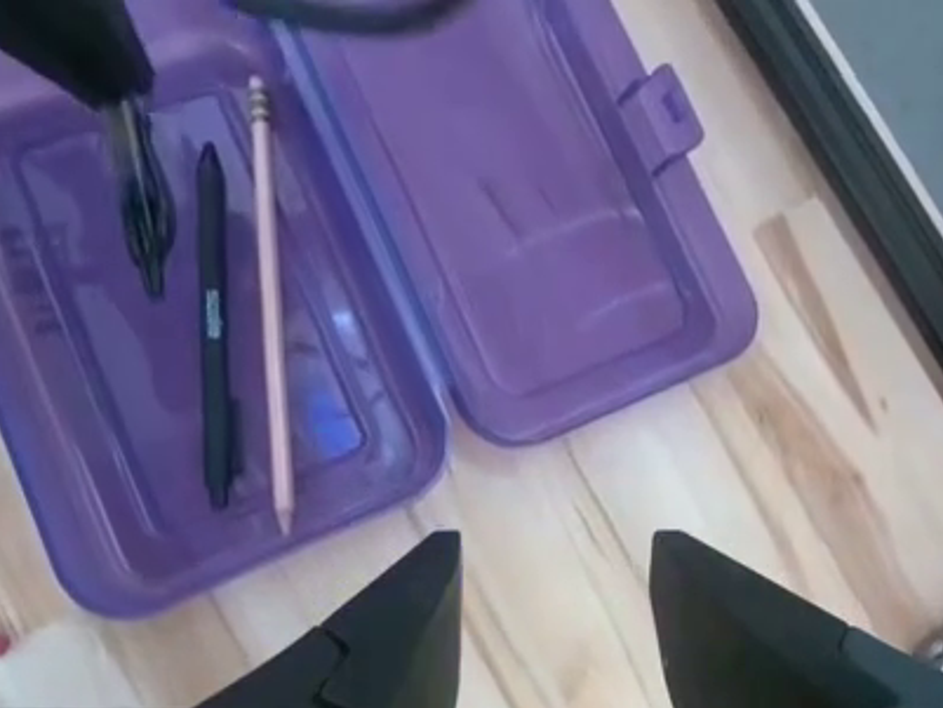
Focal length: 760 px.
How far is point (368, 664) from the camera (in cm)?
6.7
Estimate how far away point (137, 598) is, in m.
0.254
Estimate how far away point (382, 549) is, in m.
0.297
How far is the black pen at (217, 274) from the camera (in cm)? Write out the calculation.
Actual span ≈ 14.4 cm
Endpoints: (214, 149), (223, 506)
Apparent span = √((223 - 214)² + (506 - 149)²) = 357 px
Depth = focal length × actual span / apparent span = 760 × 14.4 / 357 = 30.7 cm
